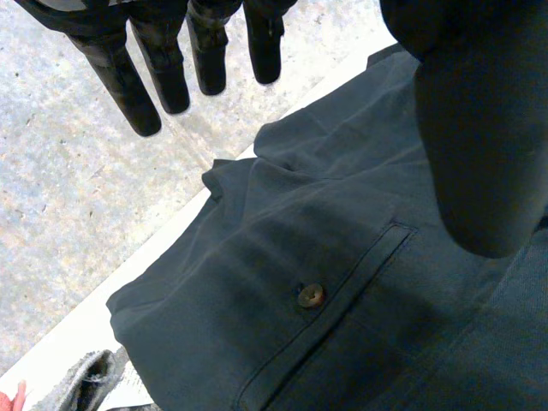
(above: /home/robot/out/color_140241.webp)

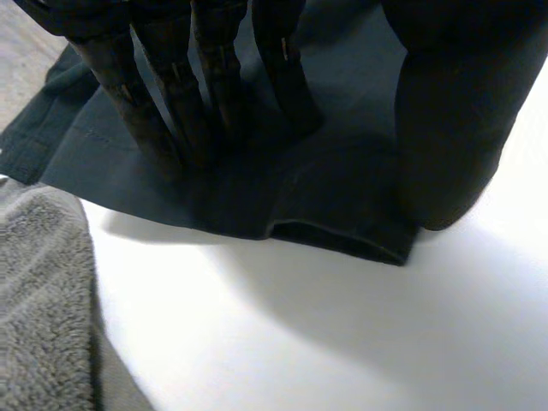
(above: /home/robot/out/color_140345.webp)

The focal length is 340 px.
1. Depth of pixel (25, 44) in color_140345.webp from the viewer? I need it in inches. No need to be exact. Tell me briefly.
Depth: 21 in.
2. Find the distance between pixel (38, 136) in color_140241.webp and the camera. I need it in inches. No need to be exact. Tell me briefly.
20 in from the camera.
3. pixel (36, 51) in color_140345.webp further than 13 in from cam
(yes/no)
yes
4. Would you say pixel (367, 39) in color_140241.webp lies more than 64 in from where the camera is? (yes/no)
no
